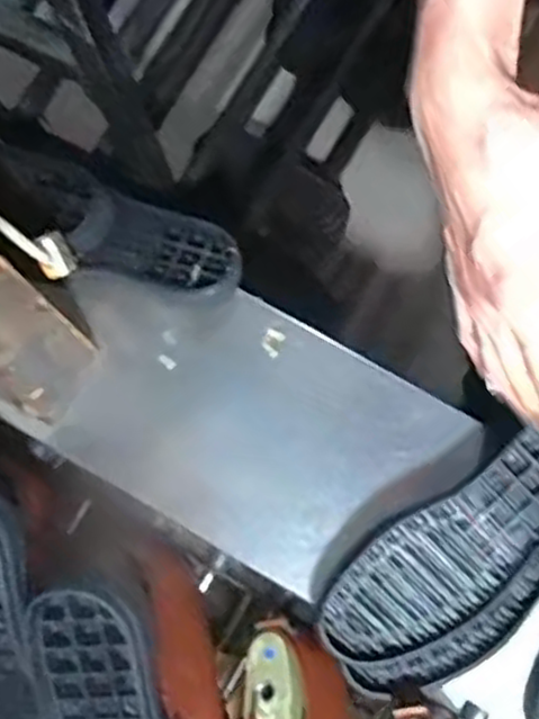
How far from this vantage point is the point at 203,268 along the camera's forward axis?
29.21 inches

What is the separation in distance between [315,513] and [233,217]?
0.852 metres

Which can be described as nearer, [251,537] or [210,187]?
[251,537]

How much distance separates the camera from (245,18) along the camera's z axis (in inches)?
62.84

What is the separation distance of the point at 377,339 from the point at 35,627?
1060mm

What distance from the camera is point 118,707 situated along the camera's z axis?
56.6 centimetres

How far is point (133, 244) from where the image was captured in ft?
2.546

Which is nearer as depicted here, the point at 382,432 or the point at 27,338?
the point at 27,338

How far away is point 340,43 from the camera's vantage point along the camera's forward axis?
1.354 metres

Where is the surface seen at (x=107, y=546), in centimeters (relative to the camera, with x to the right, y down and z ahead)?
(-14.5, 16.9, 72.9)

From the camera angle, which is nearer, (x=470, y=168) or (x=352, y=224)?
(x=470, y=168)

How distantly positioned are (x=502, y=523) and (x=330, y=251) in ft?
3.101

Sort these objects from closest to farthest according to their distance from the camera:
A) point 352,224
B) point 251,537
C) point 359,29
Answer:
point 251,537
point 359,29
point 352,224

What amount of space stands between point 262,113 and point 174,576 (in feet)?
3.058

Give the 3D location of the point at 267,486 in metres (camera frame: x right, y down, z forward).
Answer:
(-0.002, 0.112, 0.705)

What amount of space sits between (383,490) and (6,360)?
1.033 feet

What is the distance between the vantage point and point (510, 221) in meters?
0.343

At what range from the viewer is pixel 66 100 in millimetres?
1005

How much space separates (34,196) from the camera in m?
0.760

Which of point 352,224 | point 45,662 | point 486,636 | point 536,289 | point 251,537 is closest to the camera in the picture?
point 536,289

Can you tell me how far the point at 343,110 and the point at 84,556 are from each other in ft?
3.126

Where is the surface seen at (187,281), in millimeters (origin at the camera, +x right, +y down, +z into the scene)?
(-72, -68, 747)

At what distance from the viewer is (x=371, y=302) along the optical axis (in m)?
1.525
